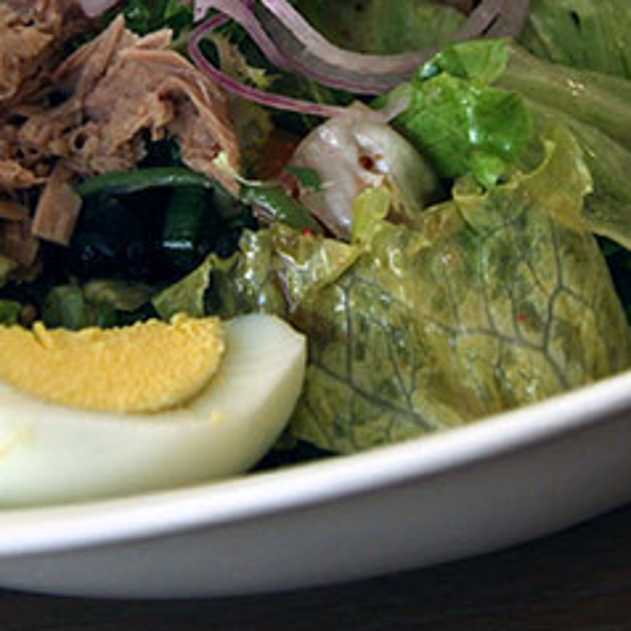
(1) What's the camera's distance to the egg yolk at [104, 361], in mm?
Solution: The camera is 276 mm from the egg yolk at [104, 361].
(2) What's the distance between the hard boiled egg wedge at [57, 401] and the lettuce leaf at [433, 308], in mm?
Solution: Straight line: 47 mm.
